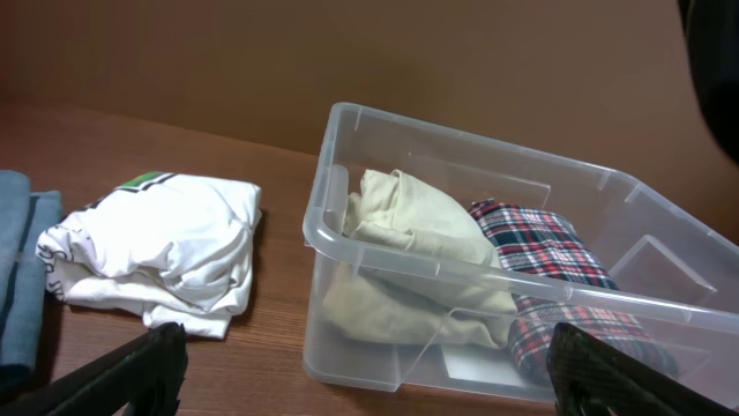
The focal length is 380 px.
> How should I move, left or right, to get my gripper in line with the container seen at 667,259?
right
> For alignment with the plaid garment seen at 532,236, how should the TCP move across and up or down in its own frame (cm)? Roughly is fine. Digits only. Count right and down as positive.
[17, 13]
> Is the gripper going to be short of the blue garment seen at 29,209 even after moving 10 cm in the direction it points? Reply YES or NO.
YES
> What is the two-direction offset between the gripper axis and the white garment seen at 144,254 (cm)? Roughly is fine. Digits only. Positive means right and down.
[-17, 8]
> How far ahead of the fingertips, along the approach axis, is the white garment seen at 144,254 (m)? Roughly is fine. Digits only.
0.16
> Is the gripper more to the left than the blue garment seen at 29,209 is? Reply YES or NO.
NO
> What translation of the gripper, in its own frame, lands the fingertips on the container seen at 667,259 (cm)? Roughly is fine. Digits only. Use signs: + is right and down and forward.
[31, 15, 26]
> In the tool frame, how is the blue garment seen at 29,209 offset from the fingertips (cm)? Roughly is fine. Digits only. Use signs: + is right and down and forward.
[-28, 6, 20]
